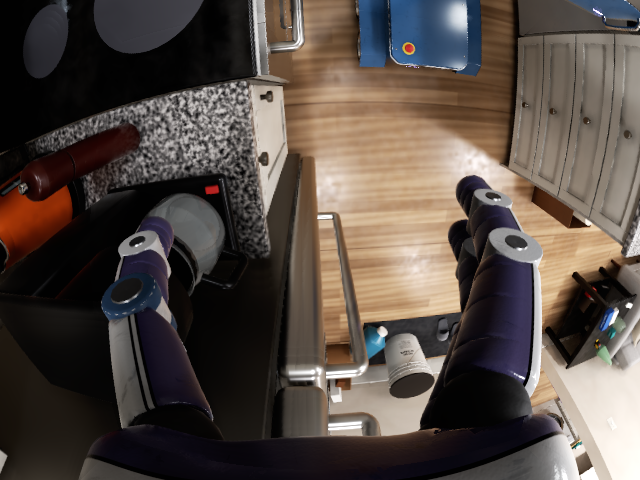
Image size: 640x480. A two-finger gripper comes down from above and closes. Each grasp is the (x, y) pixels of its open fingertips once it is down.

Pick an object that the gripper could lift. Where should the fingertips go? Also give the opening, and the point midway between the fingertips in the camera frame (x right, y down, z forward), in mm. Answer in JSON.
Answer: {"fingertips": [[32, 150], [51, 205]], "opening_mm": 69, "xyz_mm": [-307, -68, 214]}

